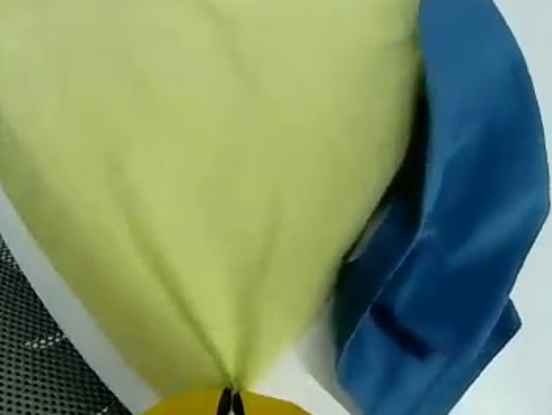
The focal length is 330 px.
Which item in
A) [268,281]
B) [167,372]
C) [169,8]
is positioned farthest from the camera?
[169,8]

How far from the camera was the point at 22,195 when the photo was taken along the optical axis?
0.120 meters

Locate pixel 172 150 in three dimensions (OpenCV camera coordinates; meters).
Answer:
(-0.044, -0.025, 0.136)

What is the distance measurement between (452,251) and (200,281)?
113 millimetres

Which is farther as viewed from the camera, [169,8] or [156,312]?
[169,8]

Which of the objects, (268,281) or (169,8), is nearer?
(268,281)

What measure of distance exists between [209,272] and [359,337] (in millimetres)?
65

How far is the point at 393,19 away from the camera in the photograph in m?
0.172

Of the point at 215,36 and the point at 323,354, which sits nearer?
the point at 323,354

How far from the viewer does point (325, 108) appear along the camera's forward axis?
15.1 cm

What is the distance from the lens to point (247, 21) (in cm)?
15.7

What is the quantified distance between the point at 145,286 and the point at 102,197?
42 millimetres

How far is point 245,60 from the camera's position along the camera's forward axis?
0.151 m

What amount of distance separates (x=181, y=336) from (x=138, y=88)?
11.3 centimetres

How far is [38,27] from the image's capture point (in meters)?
0.130

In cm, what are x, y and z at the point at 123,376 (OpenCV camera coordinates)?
(-5.8, 6.6, 10.6)

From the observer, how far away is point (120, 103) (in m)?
0.134

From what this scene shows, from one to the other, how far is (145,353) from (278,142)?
0.343 feet

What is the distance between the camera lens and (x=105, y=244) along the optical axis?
120 millimetres

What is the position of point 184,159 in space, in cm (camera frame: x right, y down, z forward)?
(-3.9, -2.1, 13.7)

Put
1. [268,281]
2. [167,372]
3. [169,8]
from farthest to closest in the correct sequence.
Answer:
[169,8] > [268,281] > [167,372]

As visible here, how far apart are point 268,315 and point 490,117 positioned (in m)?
0.156

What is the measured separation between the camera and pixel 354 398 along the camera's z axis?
110 mm
